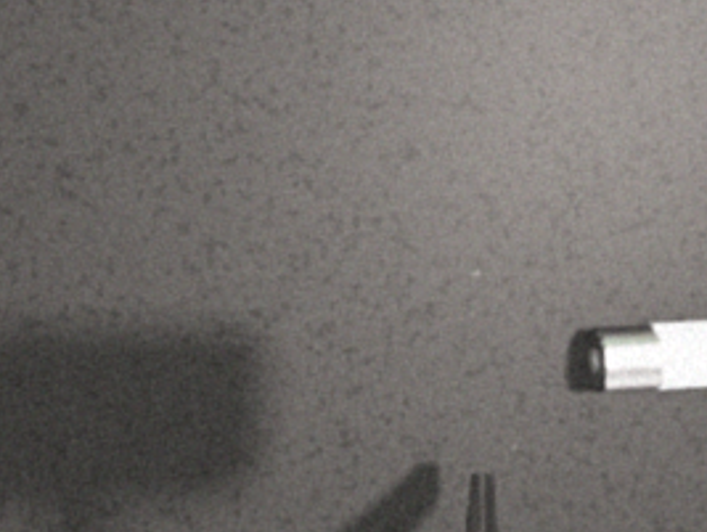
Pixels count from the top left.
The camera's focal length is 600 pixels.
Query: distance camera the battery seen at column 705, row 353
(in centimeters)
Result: About 15.0 centimeters
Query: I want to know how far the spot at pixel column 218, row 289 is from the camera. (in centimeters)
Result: About 17.8 centimeters
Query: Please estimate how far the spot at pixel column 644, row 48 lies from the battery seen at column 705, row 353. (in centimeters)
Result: About 8.8 centimeters
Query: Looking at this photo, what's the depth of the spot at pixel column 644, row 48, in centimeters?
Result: About 15.9 centimeters
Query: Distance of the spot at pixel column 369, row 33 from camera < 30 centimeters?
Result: Yes
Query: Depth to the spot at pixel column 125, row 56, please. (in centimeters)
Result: About 17.3 centimeters
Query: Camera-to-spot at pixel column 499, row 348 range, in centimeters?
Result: About 17.2 centimeters
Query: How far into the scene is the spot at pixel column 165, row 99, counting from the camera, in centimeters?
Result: About 17.3 centimeters
